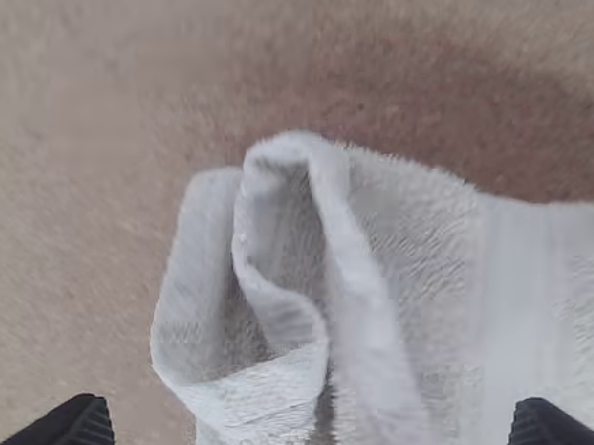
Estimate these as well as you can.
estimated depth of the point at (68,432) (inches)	3.1
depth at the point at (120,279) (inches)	9.4
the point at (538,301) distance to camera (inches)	8.1
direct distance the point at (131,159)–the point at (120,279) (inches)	1.6
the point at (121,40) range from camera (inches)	9.0
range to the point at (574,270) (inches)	8.1
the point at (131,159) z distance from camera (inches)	9.2
